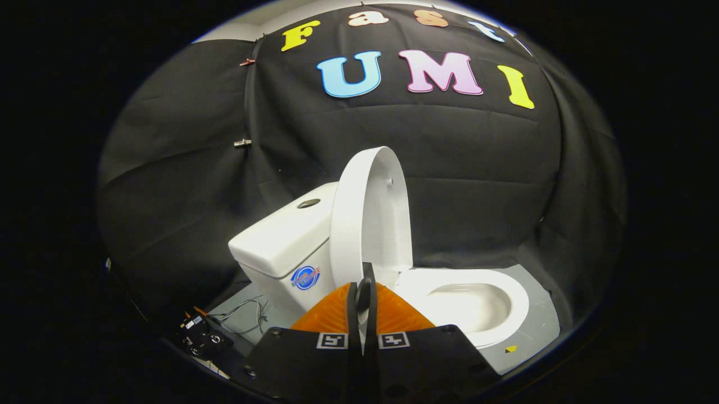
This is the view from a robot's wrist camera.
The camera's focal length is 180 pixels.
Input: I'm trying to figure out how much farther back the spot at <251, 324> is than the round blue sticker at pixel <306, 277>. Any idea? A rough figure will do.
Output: Around 43 cm deeper.
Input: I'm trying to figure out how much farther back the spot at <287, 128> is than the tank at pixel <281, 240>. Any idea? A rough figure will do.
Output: Around 60 cm deeper.
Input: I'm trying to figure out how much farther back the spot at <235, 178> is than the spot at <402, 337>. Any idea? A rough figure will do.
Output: Around 76 cm deeper.
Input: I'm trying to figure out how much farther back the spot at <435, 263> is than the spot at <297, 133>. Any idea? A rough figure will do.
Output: Around 15 cm deeper.
